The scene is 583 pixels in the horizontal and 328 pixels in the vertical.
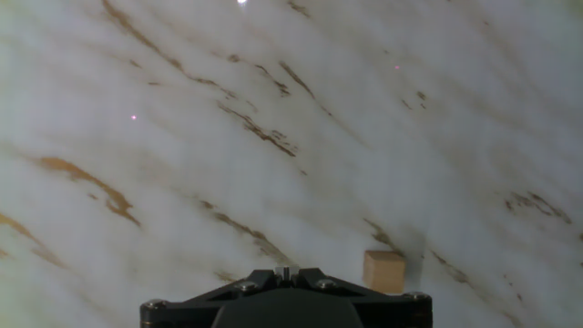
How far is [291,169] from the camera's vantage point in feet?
1.25

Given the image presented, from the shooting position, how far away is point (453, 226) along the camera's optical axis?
0.39 metres

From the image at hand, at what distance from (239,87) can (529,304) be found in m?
0.35

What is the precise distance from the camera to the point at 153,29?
14.50 inches

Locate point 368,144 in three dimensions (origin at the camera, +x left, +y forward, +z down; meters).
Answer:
(-0.070, 0.386, -0.015)

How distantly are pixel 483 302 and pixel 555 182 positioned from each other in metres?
0.14

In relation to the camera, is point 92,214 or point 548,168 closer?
point 92,214

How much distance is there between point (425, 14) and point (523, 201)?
0.664 feet

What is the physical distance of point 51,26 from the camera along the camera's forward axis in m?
0.36

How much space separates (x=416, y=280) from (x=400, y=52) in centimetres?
21.6

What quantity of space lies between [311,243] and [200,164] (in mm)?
126

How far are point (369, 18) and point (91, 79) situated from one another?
25.6 cm

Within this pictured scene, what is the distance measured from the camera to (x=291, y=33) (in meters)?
0.38

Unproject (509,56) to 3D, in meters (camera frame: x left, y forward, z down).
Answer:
(-0.205, 0.394, -0.098)

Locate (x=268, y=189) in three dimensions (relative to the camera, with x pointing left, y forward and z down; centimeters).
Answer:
(2.4, 38.0, 2.7)

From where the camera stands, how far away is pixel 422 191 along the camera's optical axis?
39.1 centimetres

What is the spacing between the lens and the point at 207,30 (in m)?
0.37

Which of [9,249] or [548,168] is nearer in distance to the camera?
[9,249]

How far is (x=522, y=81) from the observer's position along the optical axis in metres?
0.40

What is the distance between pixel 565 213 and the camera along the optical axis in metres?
0.40

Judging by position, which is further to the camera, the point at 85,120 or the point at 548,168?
the point at 548,168
